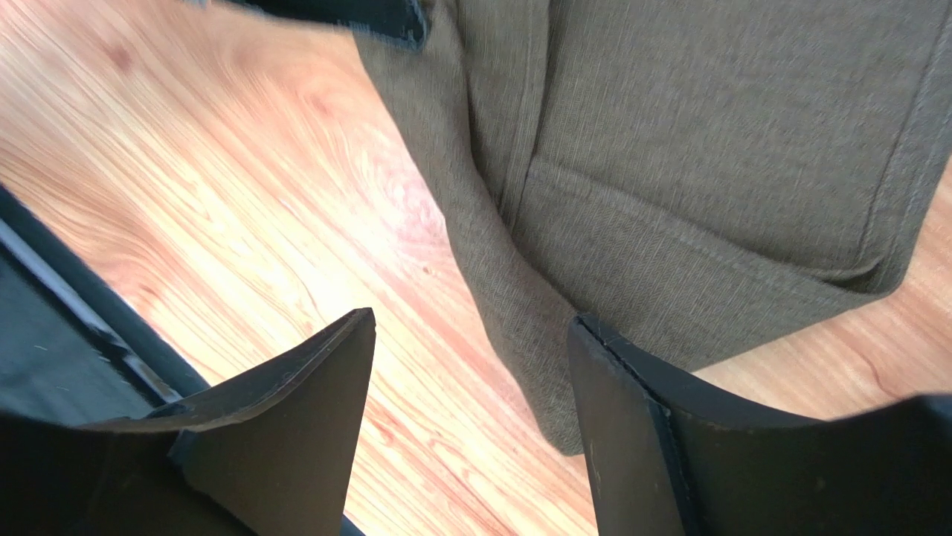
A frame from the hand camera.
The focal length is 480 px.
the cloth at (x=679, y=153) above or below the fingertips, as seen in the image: above
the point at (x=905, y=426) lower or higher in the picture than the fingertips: lower
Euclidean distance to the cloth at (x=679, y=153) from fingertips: 13.6 centimetres
